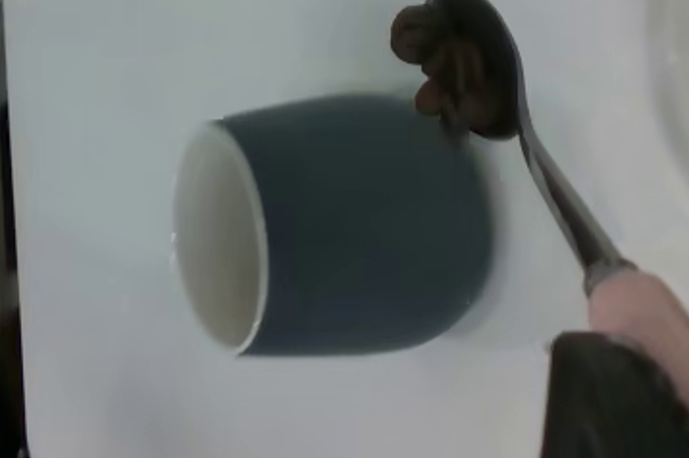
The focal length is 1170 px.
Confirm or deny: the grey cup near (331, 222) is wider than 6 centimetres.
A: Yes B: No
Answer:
A
